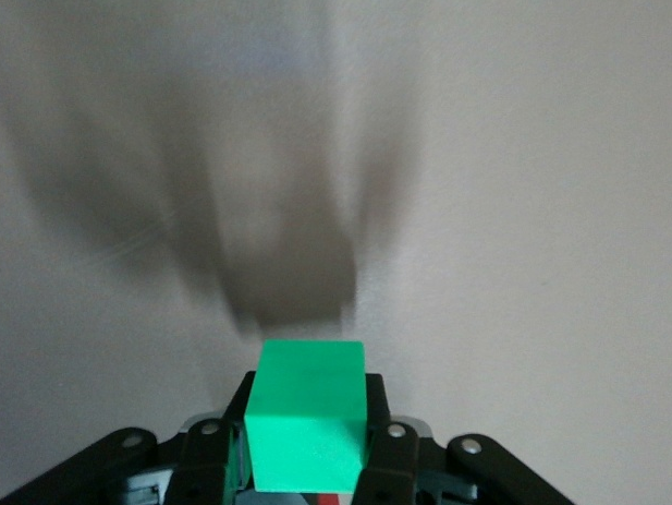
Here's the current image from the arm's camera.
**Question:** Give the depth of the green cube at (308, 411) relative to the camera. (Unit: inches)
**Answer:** 4.7 in

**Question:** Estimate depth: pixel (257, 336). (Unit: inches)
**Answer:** 7.3 in

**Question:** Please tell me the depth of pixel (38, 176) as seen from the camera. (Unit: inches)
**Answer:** 5.8 in

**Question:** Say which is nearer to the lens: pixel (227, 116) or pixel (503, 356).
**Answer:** pixel (227, 116)

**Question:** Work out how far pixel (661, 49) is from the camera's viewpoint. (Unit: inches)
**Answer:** 5.8 in

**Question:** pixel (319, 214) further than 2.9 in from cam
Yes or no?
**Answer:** yes

